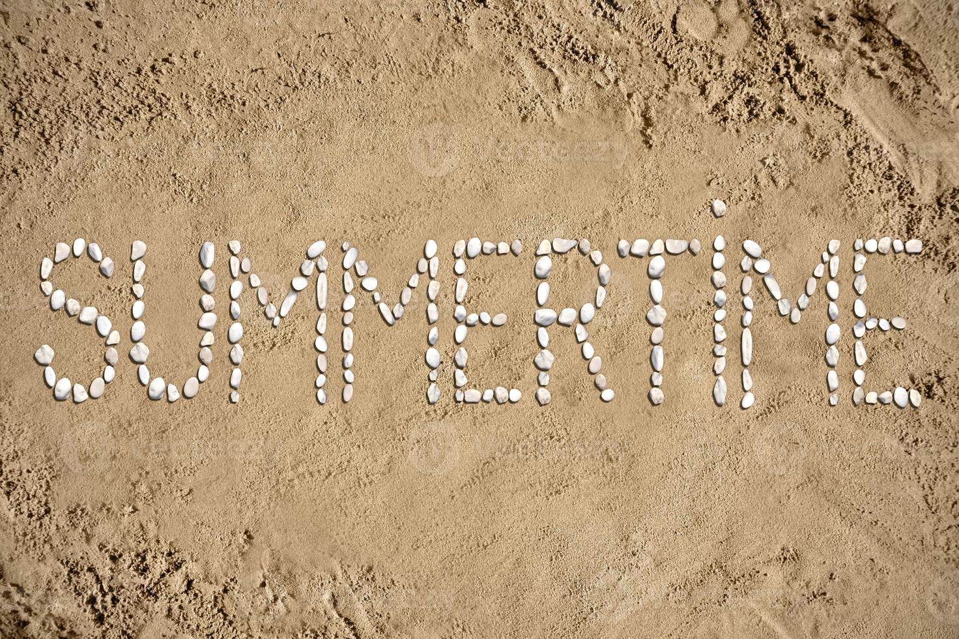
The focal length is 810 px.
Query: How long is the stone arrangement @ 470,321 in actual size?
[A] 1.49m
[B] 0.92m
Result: A
